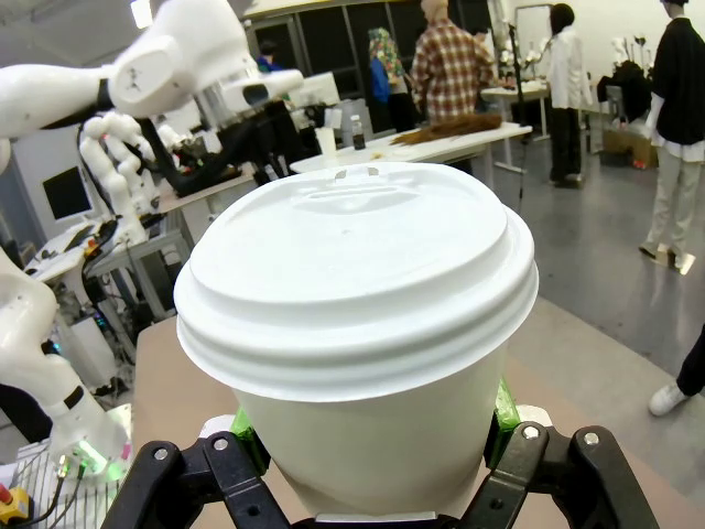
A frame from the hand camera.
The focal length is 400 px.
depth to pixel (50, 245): 228.0 centimetres
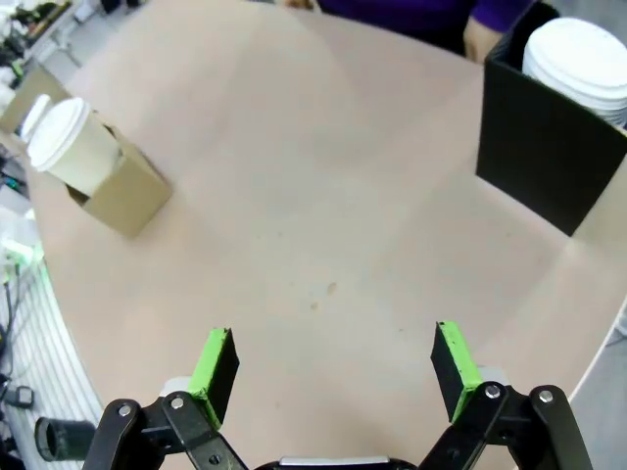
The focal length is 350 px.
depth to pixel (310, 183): 36.5 centimetres
